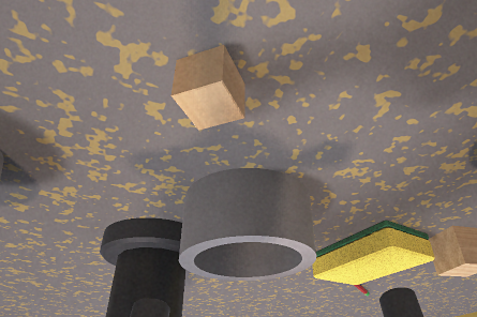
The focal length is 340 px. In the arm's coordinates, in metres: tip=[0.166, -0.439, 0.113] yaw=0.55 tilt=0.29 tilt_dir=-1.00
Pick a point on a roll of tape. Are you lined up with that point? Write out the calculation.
Roll of tape: pixel (247, 219)
Going straight down, the gripper lands at: (265, 102)
Error right in the picture ≈ -0.014 m
Error up in the picture ≈ -0.059 m
Picture right, in the arm's axes = (cos(yaw), sin(yaw)) = (cos(0.55), sin(0.55)) = (0.853, 0.523)
Picture up, in the arm's axes = (-sin(yaw), cos(yaw)) = (-0.523, 0.853)
Move = error right * picture right + error up * picture up = -0.014 * (0.853, 0.523) + (-0.059) * (-0.523, 0.853) = (0.019, -0.058) m
Goal = tip + move = (0.166, -0.439) + (0.019, -0.058) = (0.185, -0.497) m
Length of the move = sqrt(0.019^2 + (-0.058)^2) = 0.061 m
Lined up (within 0.02 m)? 0.061 >= 0.02, so no
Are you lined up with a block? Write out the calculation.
Block: pixel (209, 88)
Going straight down, the gripper lands at: (265, 102)
Error right in the picture ≈ -0.021 m
Error up in the picture ≈ 0.032 m
Picture right, in the arm's axes = (cos(yaw), sin(yaw)) = (cos(0.55), sin(0.55)) = (0.853, 0.523)
Picture up, in the arm's axes = (-sin(yaw), cos(yaw)) = (-0.523, 0.853)
Move = error right * picture right + error up * picture up = -0.021 * (0.853, 0.523) + 0.032 * (-0.523, 0.853) = (-0.035, 0.016) m
Goal = tip + move = (0.166, -0.439) + (-0.035, 0.016) = (0.131, -0.423) m
Length of the move = sqrt((-0.035)^2 + 0.016^2) = 0.038 m
Lined up (within 0.02 m)? 0.038 >= 0.02, so no
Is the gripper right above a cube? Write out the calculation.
Cube: pixel (461, 252)
Going straight down, the gripper lands at: (265, 102)
Error right in the picture ≈ 0.173 m
Error up in the picture ≈ -0.174 m
Picture right, in the arm's axes = (cos(yaw), sin(yaw)) = (cos(0.55), sin(0.55)) = (0.853, 0.523)
Picture up, in the arm's axes = (-sin(yaw), cos(yaw)) = (-0.523, 0.853)
Move = error right * picture right + error up * picture up = 0.173 * (0.853, 0.523) + (-0.174) * (-0.523, 0.853) = (0.239, -0.058) m
Goal = tip + move = (0.166, -0.439) + (0.239, -0.058) = (0.405, -0.497) m
Length of the move = sqrt(0.239^2 + (-0.058)^2) = 0.246 m
Lined up (within 0.02 m)? 0.246 >= 0.02, so no
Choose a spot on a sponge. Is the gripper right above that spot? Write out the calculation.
Sponge: pixel (373, 254)
Going straight down, the gripper lands at: (265, 102)
Error right in the picture ≈ 0.091 m
Error up in the picture ≈ -0.169 m
Picture right, in the arm's axes = (cos(yaw), sin(yaw)) = (cos(0.55), sin(0.55)) = (0.853, 0.523)
Picture up, in the arm's axes = (-sin(yaw), cos(yaw)) = (-0.523, 0.853)
Move = error right * picture right + error up * picture up = 0.091 * (0.853, 0.523) + (-0.169) * (-0.523, 0.853) = (0.166, -0.097) m
Goal = tip + move = (0.166, -0.439) + (0.166, -0.097) = (0.332, -0.536) m
Length of the move = sqrt(0.166^2 + (-0.097)^2) = 0.192 m
Lined up (within 0.02 m)? 0.192 >= 0.02, so no
